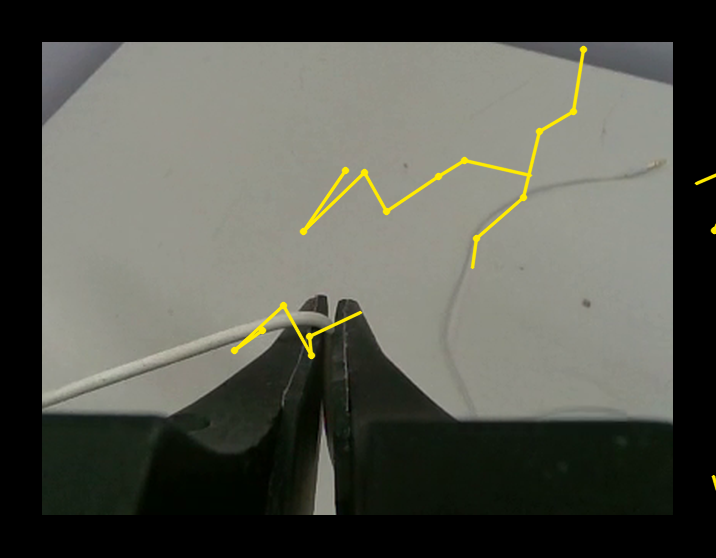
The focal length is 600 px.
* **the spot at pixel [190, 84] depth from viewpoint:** 72 centimeters
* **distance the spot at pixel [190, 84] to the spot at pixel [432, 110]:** 32 centimeters
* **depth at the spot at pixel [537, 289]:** 46 centimeters
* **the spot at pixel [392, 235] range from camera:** 52 centimeters
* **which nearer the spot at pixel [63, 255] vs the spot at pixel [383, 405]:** the spot at pixel [383, 405]
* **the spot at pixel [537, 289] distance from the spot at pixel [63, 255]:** 49 centimeters
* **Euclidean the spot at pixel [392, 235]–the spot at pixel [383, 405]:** 44 centimeters
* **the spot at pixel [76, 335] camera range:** 58 centimeters
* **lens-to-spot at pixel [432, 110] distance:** 58 centimeters
